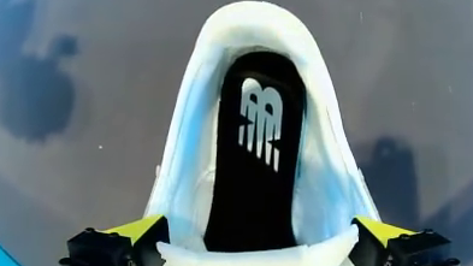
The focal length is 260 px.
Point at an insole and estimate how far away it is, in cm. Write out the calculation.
Position in the image: (264, 88)
Opposite edges: (217, 150), (297, 155)
Span in the image = sqrt((297 - 217)**2 + (155 - 150)**2) = 80 px
Actual span ~ 5.5 cm
Depth = focal length * actual span / span in the image = 260 * 5.5 / 80 = 17.9 cm
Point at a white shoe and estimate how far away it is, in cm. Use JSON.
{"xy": [282, 190], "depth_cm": 16.5}
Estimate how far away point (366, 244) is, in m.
0.083
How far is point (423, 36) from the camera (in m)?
0.209
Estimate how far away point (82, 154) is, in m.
0.218
